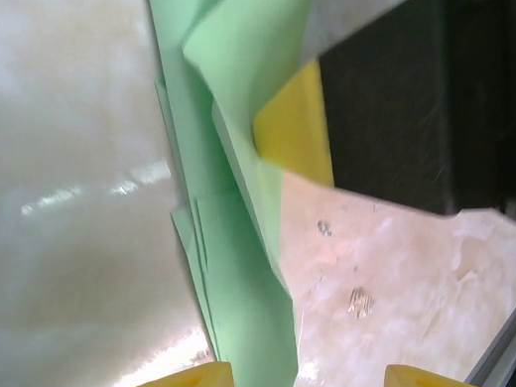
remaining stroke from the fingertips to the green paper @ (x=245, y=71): 0.08 m
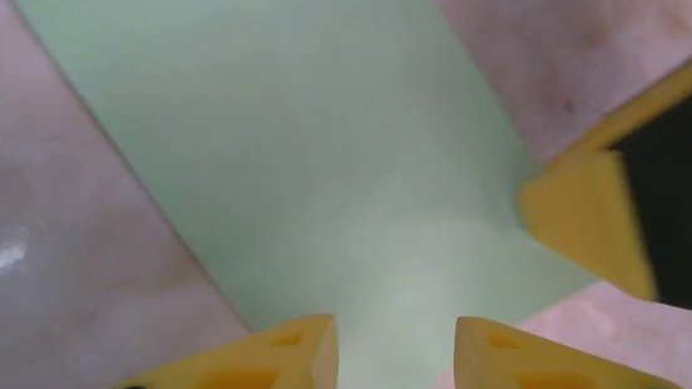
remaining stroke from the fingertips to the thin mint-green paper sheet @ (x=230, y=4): 0.06 m
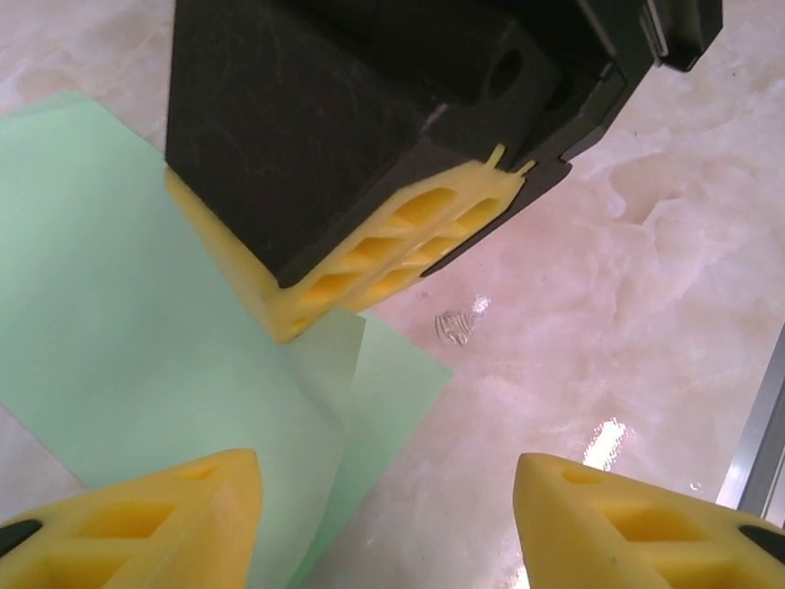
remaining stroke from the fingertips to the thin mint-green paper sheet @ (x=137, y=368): 0.06 m
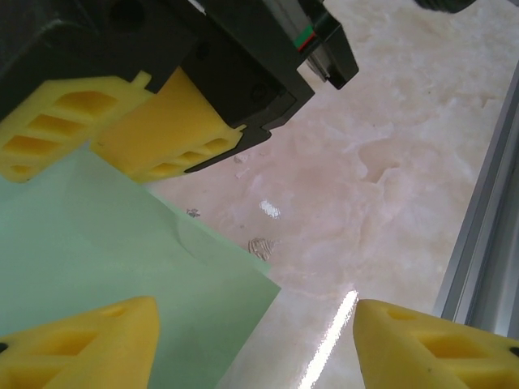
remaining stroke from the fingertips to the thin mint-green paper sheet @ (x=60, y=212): 0.04 m
